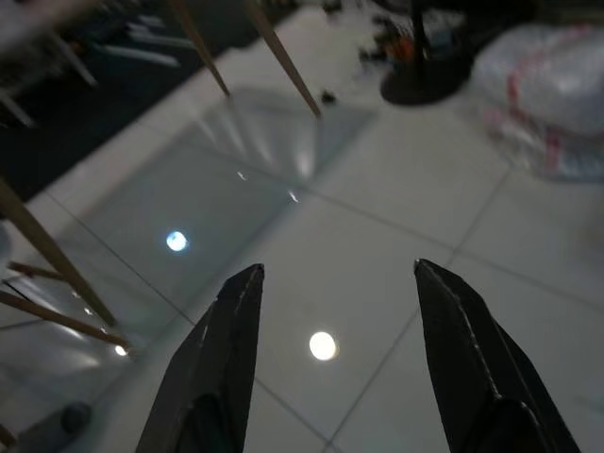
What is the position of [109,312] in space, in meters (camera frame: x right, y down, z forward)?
(-0.557, 0.249, 1.097)

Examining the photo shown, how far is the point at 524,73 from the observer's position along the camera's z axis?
98.4 cm

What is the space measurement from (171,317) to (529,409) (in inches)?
43.75

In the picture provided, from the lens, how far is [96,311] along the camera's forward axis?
1053 mm

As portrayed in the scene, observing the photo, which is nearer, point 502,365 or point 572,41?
point 502,365

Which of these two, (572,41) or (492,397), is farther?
(572,41)

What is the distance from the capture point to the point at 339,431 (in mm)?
783

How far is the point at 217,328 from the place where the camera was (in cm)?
8.0

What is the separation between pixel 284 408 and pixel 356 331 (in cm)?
23.1

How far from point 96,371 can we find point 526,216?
46.80 inches

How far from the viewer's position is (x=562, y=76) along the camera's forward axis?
90.2 cm

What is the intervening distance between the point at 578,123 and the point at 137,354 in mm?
1246

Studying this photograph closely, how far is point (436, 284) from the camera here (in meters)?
0.10

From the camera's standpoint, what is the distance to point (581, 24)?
1033 mm

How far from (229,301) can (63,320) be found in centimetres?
103.6

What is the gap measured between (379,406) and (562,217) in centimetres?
64.6

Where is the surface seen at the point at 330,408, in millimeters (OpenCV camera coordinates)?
(54, 387, 816)

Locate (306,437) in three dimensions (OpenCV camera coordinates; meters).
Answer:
(0.002, 0.437, 0.793)

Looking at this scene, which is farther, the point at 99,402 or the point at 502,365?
the point at 99,402

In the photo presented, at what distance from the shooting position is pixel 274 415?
32.88 inches

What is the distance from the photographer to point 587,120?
2.934 ft
